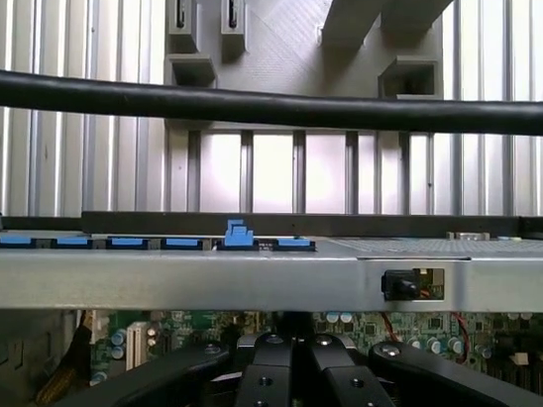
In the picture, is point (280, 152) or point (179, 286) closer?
point (179, 286)

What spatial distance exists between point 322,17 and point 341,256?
0.764 feet

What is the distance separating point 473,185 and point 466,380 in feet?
0.795

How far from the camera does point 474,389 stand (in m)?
0.084

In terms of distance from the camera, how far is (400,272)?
12.0 cm

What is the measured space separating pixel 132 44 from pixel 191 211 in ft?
0.440

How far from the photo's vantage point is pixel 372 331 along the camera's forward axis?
0.884 ft

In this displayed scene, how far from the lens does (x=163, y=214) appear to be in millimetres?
273

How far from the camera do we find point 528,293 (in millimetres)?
122

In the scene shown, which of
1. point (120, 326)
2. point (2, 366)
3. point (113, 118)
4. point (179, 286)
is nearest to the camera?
point (179, 286)

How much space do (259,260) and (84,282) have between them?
0.053 m

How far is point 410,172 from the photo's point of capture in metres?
0.298

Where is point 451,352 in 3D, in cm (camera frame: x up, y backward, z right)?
(-10.3, -26.9, 12.4)

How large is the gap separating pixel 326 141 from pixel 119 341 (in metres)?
0.204

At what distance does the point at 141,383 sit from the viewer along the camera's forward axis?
8.8 cm

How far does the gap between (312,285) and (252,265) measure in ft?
0.064

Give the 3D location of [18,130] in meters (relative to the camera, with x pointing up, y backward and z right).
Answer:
(0.055, -0.283, -0.189)

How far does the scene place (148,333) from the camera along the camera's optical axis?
25.4 cm

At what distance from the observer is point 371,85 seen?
293 mm

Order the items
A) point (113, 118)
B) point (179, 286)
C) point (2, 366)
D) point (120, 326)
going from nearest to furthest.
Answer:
point (179, 286)
point (2, 366)
point (120, 326)
point (113, 118)

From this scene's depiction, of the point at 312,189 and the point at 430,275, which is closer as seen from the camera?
the point at 430,275

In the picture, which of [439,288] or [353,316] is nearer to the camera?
[439,288]

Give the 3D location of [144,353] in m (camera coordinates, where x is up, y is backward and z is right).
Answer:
(-0.101, -0.258, -0.086)
